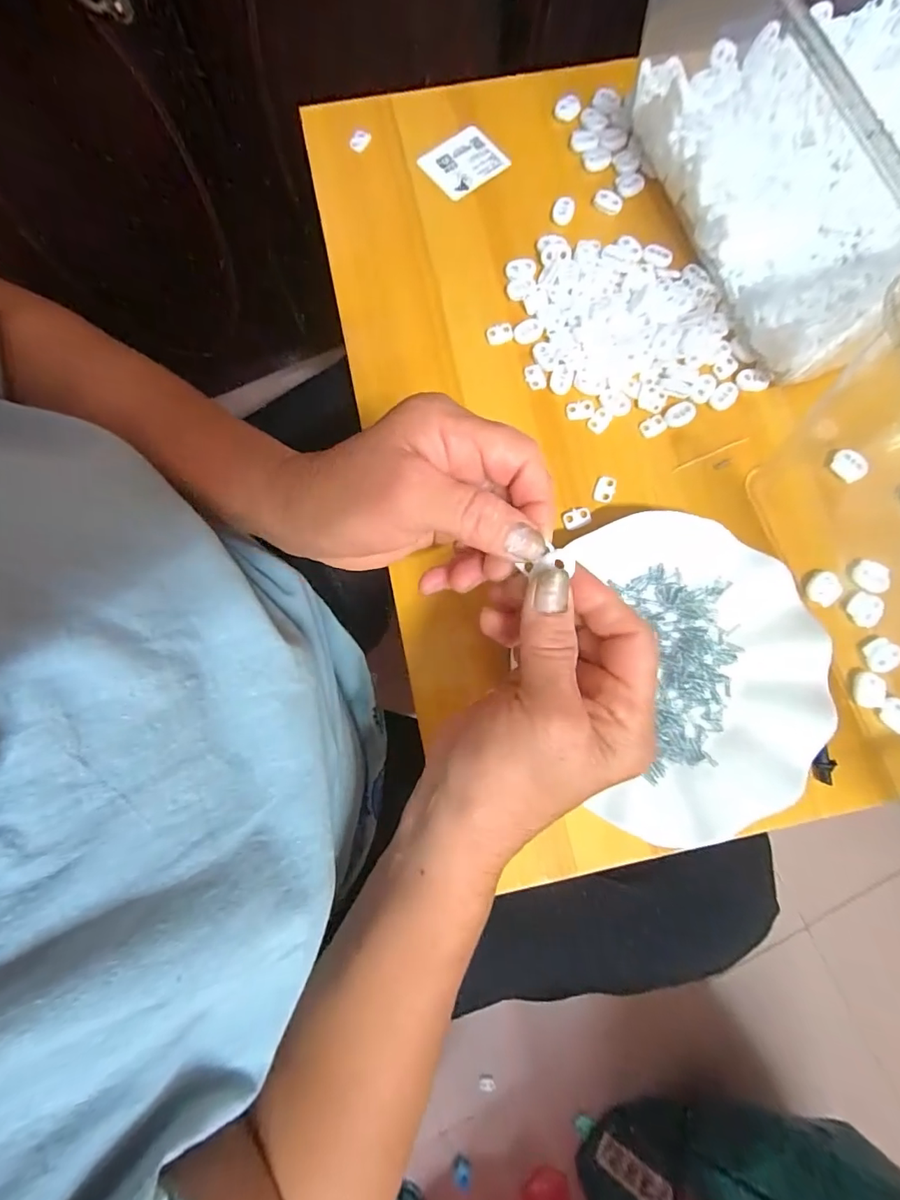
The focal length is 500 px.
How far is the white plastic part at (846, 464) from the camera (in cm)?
34.4
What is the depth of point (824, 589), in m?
0.323
